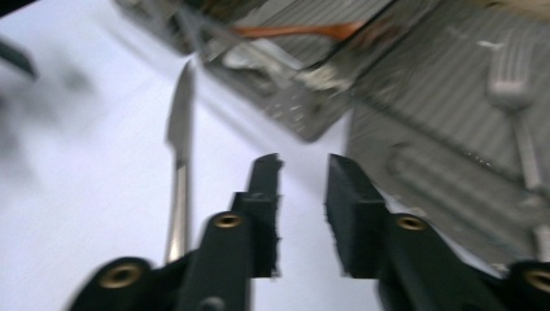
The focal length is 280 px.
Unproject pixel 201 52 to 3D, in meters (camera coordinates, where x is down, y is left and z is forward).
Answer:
(-0.094, 0.066, 0.255)

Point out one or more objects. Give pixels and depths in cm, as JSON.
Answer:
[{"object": "knife", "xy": [180, 161], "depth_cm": 22.7}]

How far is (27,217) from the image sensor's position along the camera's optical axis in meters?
0.22

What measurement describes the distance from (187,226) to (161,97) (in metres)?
0.14

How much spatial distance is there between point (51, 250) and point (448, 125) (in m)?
0.31

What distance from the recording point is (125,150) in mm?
244

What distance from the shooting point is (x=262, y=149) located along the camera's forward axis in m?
0.23

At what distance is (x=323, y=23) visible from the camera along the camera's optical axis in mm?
300

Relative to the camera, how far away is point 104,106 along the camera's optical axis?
27.9 cm

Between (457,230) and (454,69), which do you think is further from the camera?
(454,69)

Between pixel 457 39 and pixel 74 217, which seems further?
pixel 457 39

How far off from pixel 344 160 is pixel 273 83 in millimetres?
110

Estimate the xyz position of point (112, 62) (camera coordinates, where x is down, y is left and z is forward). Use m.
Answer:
(-0.105, 0.183, 0.316)

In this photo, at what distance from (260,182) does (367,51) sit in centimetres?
15.3

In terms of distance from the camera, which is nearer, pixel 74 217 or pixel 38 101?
pixel 74 217

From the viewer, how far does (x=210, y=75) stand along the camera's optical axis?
0.28 m

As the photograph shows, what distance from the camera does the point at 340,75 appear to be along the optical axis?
18.7cm

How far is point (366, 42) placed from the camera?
0.608 feet
